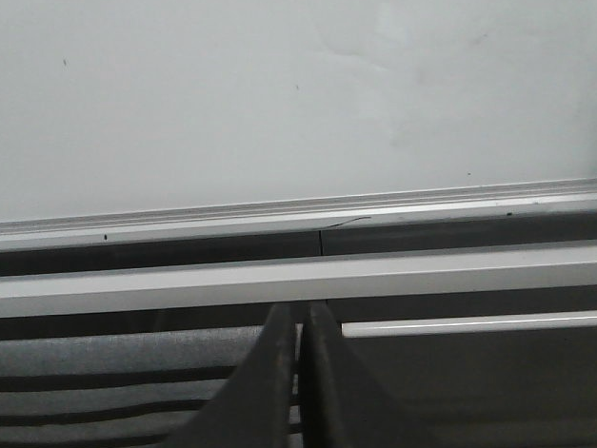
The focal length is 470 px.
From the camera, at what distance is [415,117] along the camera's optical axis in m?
0.223

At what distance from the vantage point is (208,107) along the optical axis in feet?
0.728

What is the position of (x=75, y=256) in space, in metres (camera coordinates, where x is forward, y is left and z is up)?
(0.285, 0.134, -0.019)

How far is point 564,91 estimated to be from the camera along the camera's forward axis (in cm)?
21.3

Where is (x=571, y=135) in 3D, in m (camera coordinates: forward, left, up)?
(0.226, -0.132, 0.043)

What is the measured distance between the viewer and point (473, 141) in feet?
0.754

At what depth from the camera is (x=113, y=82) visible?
215mm

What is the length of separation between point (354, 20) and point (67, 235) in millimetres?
194

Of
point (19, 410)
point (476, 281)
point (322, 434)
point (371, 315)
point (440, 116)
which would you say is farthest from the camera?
point (19, 410)

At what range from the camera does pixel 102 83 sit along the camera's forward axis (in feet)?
0.708

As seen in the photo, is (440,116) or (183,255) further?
(183,255)

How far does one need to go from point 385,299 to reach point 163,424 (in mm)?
212

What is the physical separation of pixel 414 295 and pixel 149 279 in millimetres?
167

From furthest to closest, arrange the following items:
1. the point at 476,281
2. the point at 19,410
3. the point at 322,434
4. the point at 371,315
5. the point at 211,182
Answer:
the point at 19,410 → the point at 371,315 → the point at 476,281 → the point at 211,182 → the point at 322,434

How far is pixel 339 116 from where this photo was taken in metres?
0.223

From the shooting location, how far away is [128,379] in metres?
0.348

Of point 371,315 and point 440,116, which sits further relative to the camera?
point 371,315

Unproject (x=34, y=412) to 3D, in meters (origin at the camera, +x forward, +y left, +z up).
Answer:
(0.373, 0.204, -0.145)

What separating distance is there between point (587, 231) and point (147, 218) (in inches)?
9.74

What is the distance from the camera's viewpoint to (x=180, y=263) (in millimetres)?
293

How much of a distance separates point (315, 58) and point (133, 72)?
0.083 m

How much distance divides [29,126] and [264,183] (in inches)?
4.64

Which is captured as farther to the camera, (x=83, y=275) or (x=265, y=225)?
(x=83, y=275)
